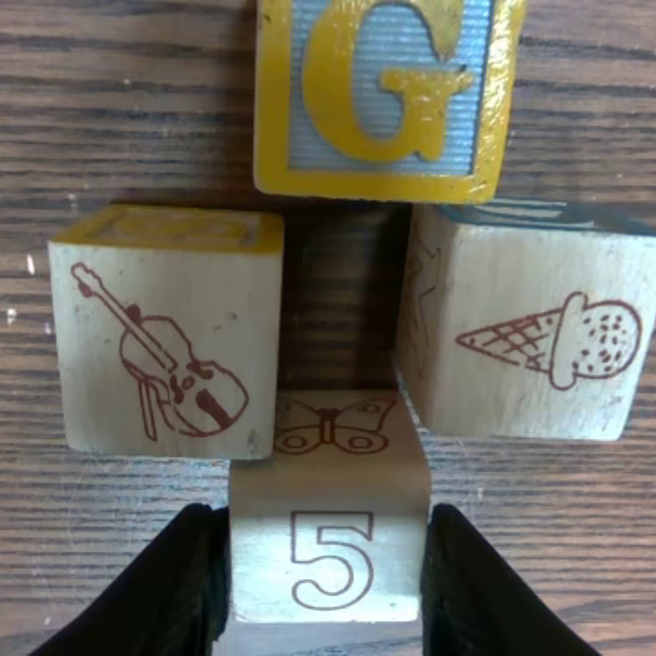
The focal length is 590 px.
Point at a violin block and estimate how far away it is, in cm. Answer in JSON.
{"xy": [164, 272], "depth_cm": 7.5}
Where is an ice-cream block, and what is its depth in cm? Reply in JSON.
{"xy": [536, 274], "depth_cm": 7.6}
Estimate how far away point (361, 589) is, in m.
0.093
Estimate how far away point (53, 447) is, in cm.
11.9
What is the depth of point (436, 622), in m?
0.083
